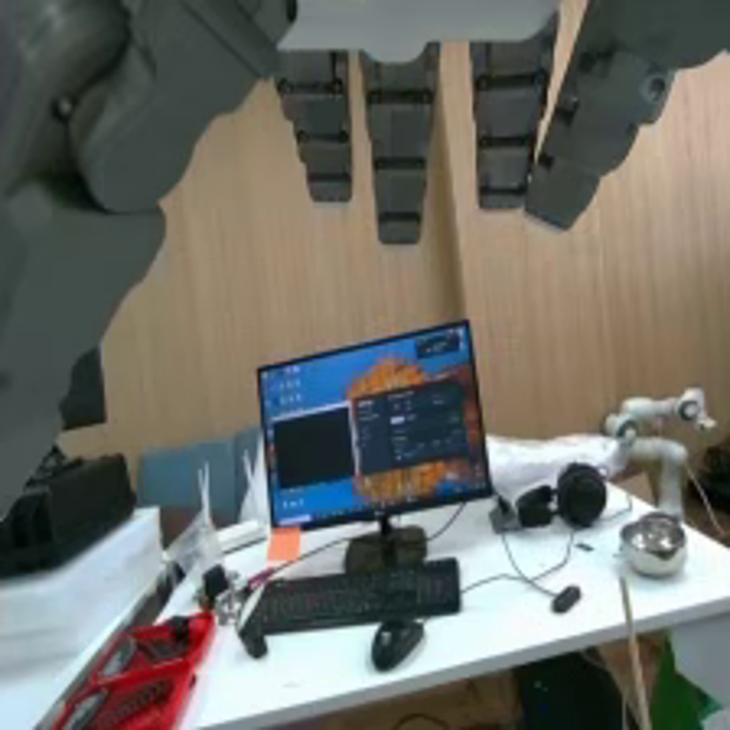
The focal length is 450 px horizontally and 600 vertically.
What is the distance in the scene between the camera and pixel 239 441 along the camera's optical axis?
8.638ft

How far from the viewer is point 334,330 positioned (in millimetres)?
2890

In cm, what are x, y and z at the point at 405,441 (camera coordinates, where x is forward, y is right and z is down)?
(109.3, 8.7, 14.4)

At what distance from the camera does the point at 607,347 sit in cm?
266.8

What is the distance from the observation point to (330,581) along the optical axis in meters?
1.007

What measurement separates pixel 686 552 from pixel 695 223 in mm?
2678

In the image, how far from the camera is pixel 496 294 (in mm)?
2644

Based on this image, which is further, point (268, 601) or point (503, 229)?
point (503, 229)

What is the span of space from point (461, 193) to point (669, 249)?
1.403 m

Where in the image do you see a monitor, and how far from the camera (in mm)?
(376, 428), 1105 mm

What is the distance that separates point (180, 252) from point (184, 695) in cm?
248.9

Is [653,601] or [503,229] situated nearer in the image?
[653,601]

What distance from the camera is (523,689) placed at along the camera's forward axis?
3.419 ft

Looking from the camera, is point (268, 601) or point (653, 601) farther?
point (268, 601)

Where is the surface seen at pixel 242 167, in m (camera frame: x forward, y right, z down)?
(2.859, -0.816, -0.946)

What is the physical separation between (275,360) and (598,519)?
218.6 centimetres

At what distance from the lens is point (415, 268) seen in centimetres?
289.1

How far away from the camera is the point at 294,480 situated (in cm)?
112.1
